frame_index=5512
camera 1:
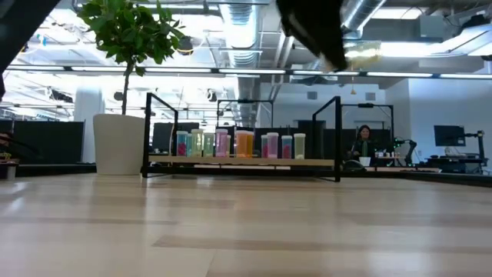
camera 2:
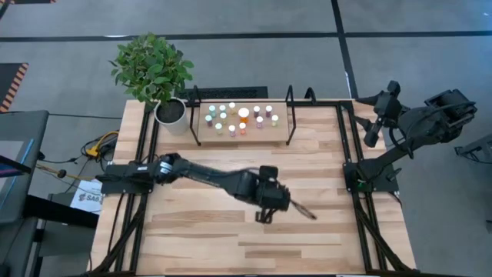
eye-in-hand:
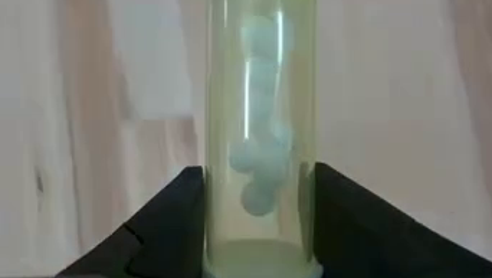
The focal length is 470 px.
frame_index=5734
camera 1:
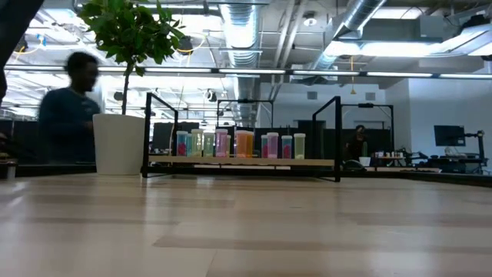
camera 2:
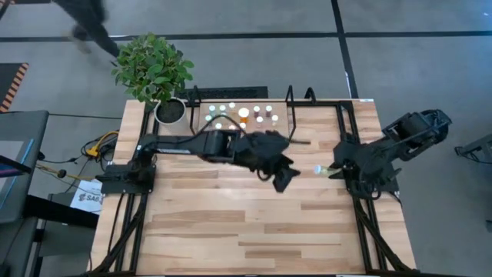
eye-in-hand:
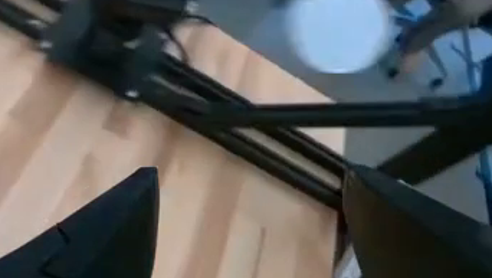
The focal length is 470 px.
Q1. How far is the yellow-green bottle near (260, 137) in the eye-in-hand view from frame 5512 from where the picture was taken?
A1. About 9.4 cm.

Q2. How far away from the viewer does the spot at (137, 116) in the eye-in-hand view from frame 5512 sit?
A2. About 26.4 cm.

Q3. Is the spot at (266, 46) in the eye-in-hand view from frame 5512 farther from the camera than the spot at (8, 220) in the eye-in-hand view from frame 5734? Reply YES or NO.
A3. NO.

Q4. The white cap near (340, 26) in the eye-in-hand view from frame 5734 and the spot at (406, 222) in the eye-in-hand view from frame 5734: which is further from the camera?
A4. The white cap near (340, 26) in the eye-in-hand view from frame 5734.

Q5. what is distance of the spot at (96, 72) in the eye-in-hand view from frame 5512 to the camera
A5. About 26.9 cm.

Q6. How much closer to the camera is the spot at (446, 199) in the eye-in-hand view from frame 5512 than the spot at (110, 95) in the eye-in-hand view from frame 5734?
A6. 29.1 cm.

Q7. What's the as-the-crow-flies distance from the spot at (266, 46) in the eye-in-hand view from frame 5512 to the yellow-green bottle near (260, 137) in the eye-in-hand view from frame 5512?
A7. About 1.9 cm.

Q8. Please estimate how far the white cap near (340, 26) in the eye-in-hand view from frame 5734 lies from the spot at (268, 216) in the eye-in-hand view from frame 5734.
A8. About 44.9 cm.

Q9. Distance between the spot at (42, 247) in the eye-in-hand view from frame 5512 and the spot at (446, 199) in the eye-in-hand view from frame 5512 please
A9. About 22.5 cm.

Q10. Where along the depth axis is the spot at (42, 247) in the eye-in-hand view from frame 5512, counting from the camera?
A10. About 27.6 cm.

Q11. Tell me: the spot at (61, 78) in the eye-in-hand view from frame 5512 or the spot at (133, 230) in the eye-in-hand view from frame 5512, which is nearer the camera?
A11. The spot at (133, 230) in the eye-in-hand view from frame 5512.

